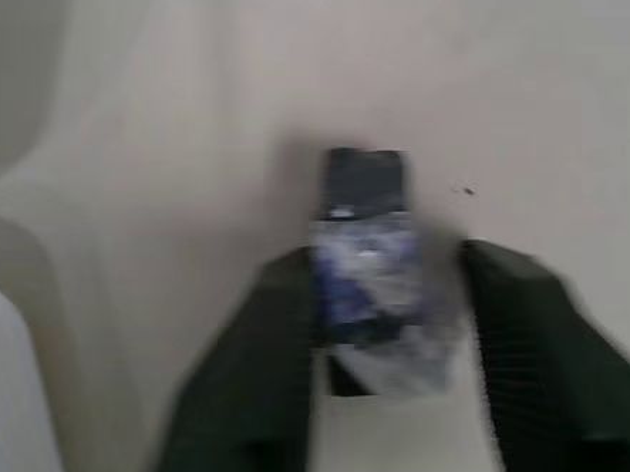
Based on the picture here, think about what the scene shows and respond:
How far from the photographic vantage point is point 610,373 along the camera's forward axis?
67 millimetres

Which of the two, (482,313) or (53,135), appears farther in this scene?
(53,135)

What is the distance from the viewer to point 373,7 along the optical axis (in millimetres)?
101

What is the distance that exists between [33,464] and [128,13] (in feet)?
0.27

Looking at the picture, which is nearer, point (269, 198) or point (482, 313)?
point (482, 313)

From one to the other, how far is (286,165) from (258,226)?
0.01 meters

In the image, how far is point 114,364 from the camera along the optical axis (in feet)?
0.35

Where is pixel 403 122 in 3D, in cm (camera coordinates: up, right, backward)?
(2.1, 1.6, -10.3)

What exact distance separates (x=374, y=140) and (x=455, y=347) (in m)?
0.04

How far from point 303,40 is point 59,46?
1.79 inches

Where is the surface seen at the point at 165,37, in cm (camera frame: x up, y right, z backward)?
(3.7, -2.8, -10.4)

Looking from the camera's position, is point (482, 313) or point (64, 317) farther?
point (64, 317)

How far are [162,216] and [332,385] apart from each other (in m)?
0.04

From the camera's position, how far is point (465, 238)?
0.342 ft

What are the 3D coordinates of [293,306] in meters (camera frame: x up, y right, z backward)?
(-0.009, -0.003, -0.076)

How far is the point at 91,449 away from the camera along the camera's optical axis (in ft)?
0.35

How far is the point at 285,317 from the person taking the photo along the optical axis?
0.242 ft

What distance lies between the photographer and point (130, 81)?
4.14 inches

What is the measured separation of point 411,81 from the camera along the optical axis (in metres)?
0.10

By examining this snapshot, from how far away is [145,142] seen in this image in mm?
106

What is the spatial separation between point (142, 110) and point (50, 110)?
0.02m
